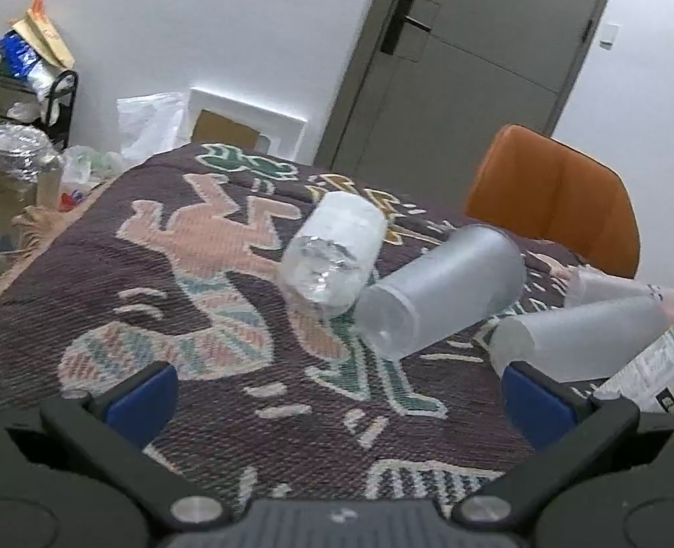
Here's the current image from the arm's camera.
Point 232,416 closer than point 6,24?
Yes
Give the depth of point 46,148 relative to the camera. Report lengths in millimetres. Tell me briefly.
1149 mm, roughly.
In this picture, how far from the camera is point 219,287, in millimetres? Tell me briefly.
Somewhere near 345 mm.
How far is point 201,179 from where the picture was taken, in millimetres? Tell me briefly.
Its depth is about 496 mm.
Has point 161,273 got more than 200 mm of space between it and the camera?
Yes
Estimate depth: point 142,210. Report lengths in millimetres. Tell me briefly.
I'd say 397 mm.
